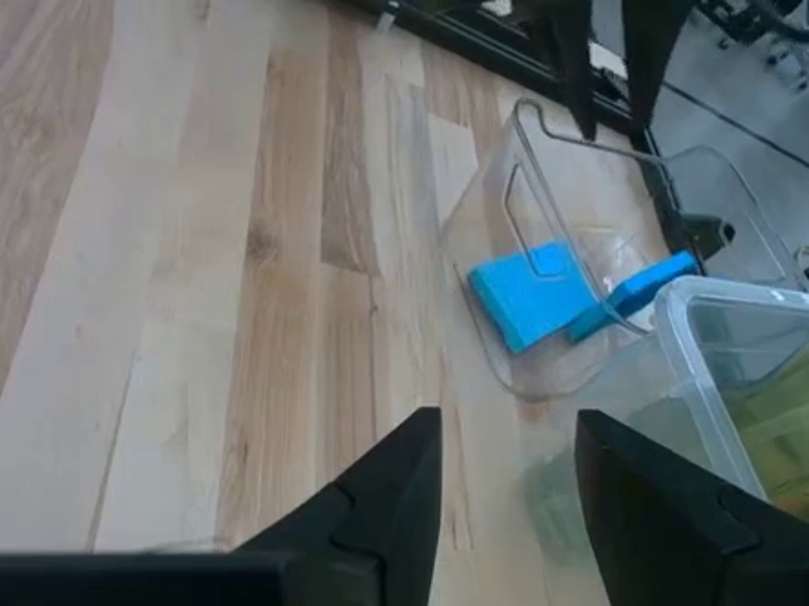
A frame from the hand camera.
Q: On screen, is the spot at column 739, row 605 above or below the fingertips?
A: The spot at column 739, row 605 appears below the fingertips in the photo.
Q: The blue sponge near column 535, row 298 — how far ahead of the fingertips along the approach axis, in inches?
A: Estimated 12.0 inches.
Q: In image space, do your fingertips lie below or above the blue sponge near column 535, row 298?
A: The fingertips appear below the blue sponge near column 535, row 298 in the photo.
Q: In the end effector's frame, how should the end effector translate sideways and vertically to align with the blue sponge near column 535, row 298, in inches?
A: Go 1.9 inches to the right and 2.8 inches down.
